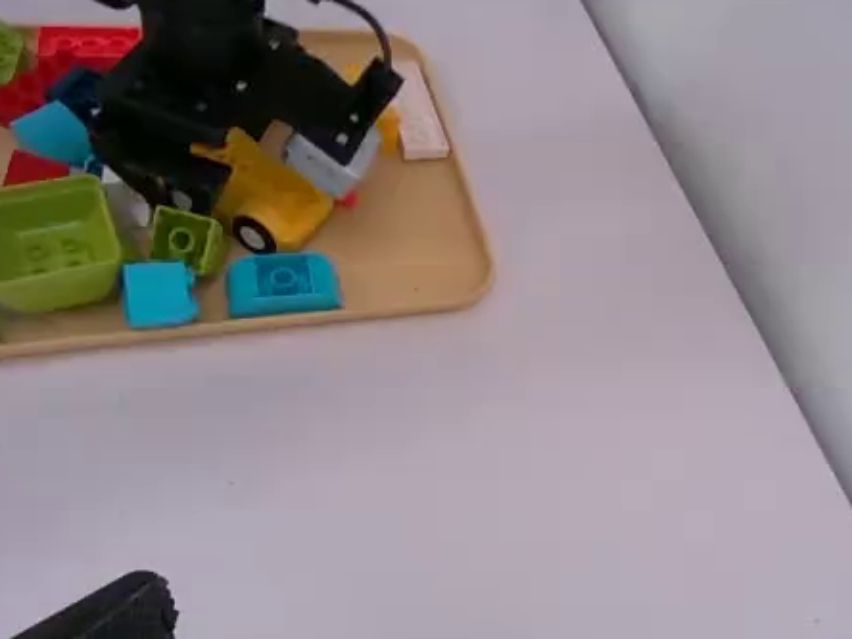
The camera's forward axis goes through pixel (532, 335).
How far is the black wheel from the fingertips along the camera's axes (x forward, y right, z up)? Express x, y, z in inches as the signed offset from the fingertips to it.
(13.9, -6.5, 3.7)
